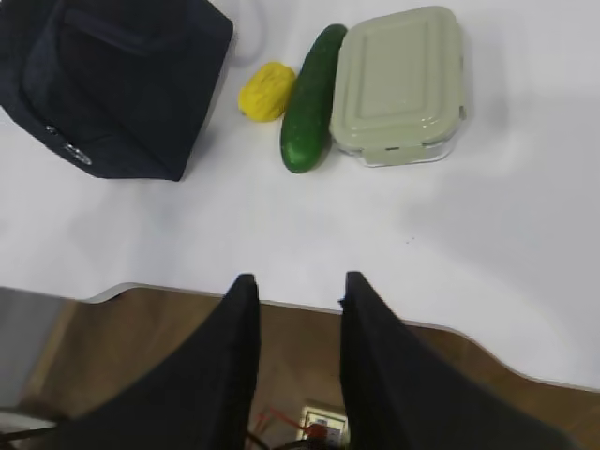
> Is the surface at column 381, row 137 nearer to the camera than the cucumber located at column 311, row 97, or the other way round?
Should be the surface at column 381, row 137.
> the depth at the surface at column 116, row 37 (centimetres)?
Depth: 39.1 cm.
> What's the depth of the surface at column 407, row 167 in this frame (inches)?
I'd say 15.9 in.
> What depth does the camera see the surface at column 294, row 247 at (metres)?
Estimated at 0.417 m.
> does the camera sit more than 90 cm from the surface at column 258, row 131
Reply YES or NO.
NO
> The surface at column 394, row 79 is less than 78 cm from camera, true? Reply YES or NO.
YES
